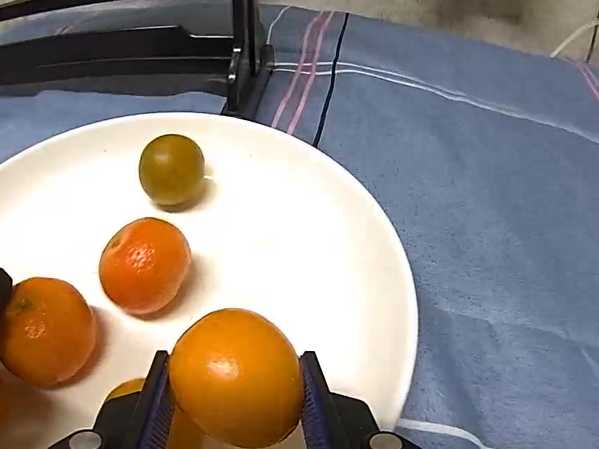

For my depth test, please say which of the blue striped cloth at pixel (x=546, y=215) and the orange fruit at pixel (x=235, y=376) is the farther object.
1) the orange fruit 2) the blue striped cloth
2) the blue striped cloth
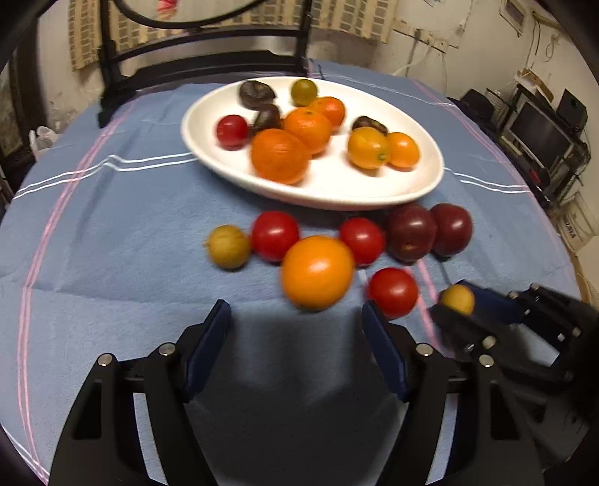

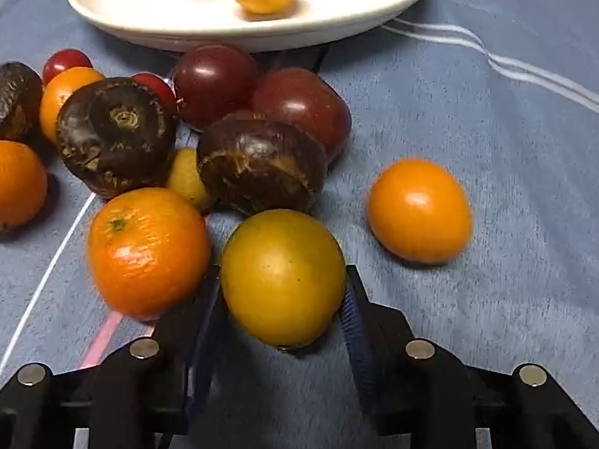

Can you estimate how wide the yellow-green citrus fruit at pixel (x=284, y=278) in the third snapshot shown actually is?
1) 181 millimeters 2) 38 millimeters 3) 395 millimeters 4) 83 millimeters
2) 38 millimeters
